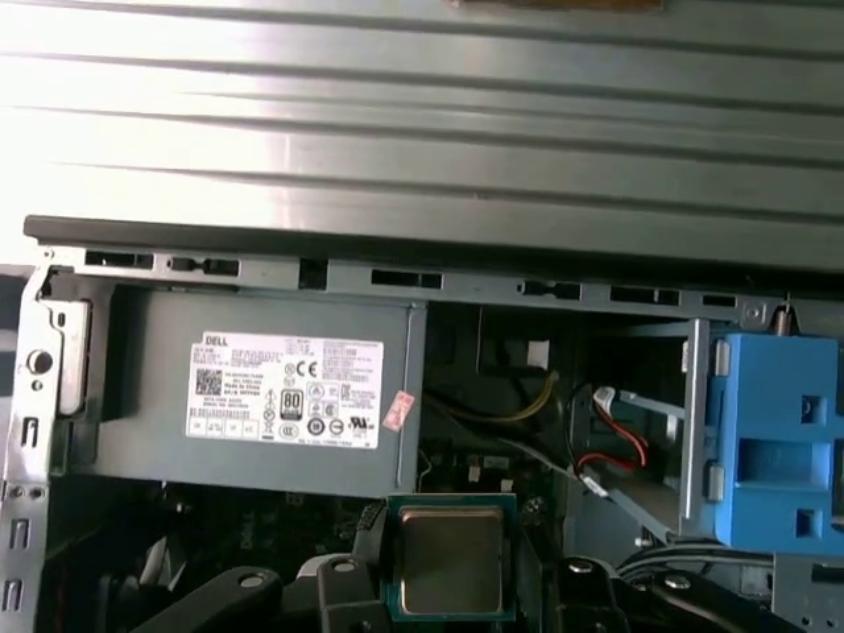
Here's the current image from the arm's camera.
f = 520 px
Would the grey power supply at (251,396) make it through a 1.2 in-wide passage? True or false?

False.

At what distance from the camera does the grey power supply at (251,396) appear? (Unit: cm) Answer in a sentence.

The z-distance from the camera to the grey power supply at (251,396) is 20.9 cm.

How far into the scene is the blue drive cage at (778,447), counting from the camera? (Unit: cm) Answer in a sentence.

In camera coordinates, the blue drive cage at (778,447) has a depth of 19.9 cm.

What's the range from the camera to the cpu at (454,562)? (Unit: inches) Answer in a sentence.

The depth of the cpu at (454,562) is 5.9 in.

